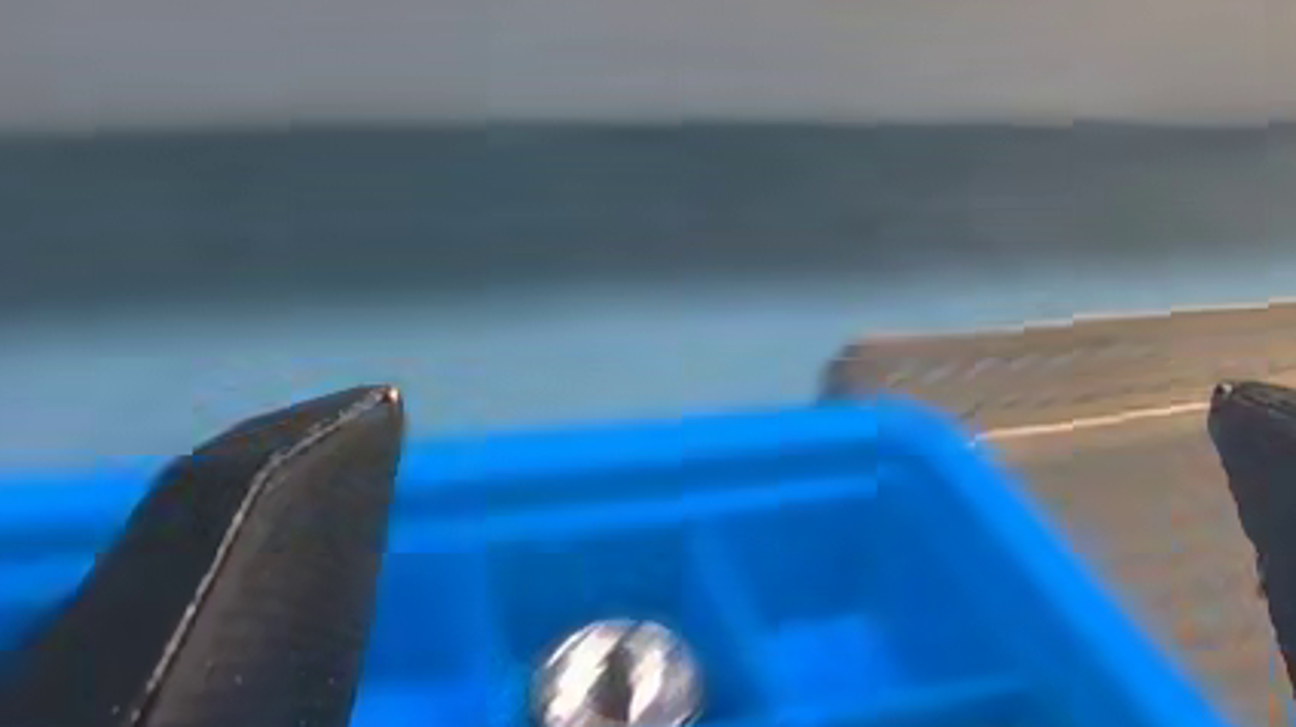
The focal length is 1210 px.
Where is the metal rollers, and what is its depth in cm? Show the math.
Location: (615, 682)
Endpoints: (533, 688), (701, 688)
Size in the image = 701 − 533 = 168 px
Actual size ≈ 3.5 cm
Distance = focal length × actual size ÷ size in the image = 1210 × 3.5 ÷ 168 = 25.2 cm
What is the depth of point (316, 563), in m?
0.08
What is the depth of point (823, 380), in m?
0.38
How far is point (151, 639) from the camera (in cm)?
6.3
